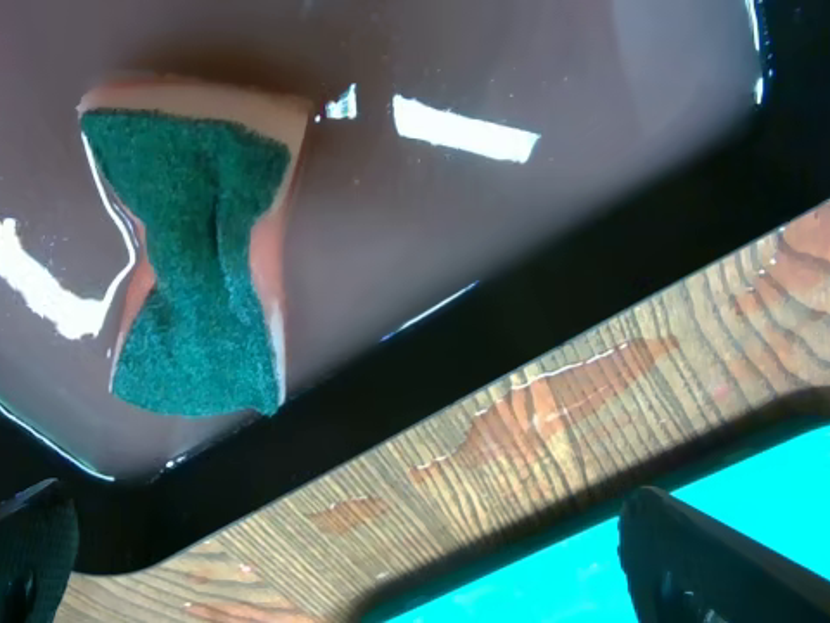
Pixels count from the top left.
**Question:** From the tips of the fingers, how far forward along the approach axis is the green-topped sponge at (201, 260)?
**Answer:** Approximately 5.5 cm.

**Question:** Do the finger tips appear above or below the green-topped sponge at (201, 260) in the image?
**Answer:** Below.

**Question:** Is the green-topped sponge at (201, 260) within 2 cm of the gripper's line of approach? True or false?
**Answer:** False

